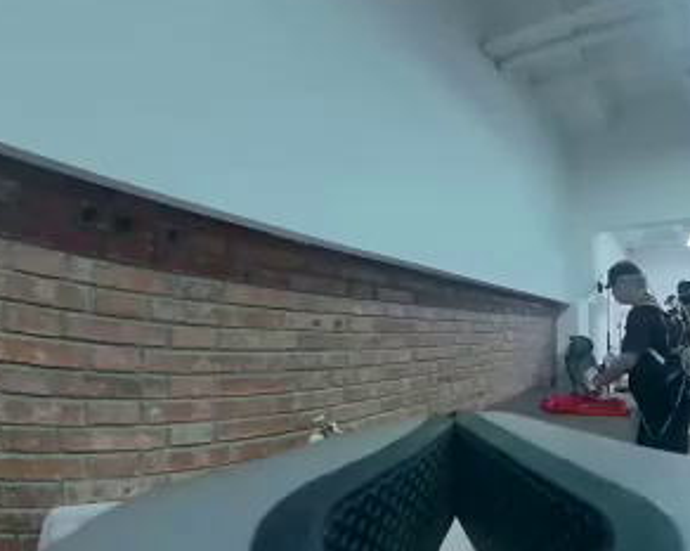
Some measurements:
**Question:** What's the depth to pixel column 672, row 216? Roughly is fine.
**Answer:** 210 cm

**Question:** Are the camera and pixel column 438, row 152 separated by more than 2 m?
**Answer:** No

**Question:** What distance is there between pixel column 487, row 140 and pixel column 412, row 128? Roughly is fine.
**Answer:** 67 cm

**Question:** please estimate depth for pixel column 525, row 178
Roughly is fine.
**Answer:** 201 cm

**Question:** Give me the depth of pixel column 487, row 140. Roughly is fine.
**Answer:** 167 cm

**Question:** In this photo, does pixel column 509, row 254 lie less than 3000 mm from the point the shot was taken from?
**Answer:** Yes

